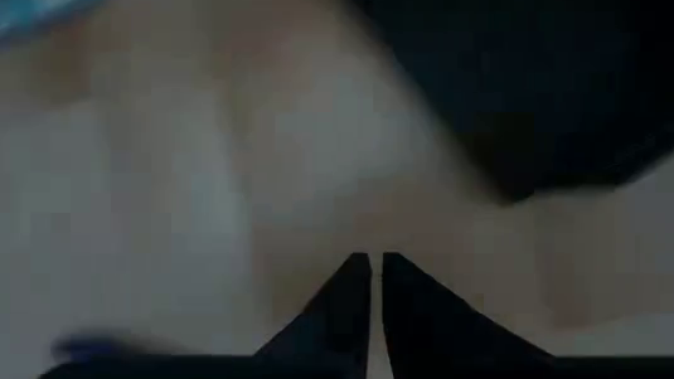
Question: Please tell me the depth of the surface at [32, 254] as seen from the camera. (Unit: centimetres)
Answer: Approx. 14.7 centimetres

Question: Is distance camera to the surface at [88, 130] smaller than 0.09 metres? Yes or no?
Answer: No

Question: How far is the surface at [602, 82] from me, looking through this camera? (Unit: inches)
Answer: Approx. 5.0 inches

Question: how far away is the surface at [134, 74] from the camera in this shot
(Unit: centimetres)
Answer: Approx. 14.5 centimetres

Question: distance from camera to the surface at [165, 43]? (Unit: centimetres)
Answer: Approx. 14.5 centimetres

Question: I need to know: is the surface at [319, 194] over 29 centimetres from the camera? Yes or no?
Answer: No

